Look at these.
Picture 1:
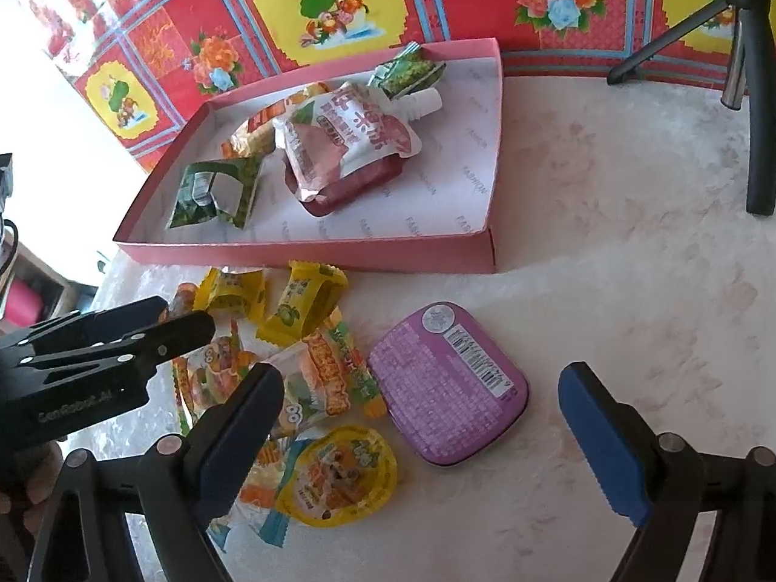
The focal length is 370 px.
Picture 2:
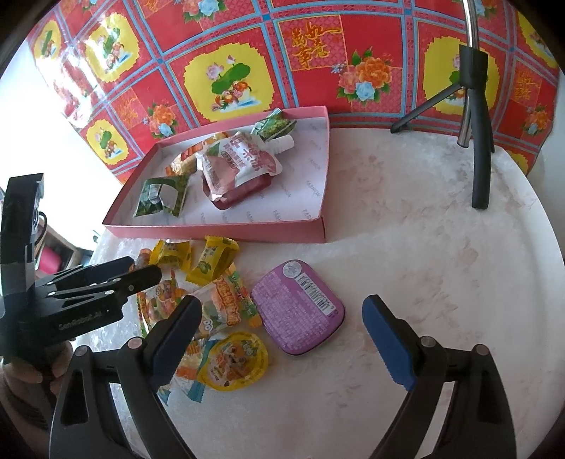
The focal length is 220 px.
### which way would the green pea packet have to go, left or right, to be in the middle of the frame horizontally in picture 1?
right

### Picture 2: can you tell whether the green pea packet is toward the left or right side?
left

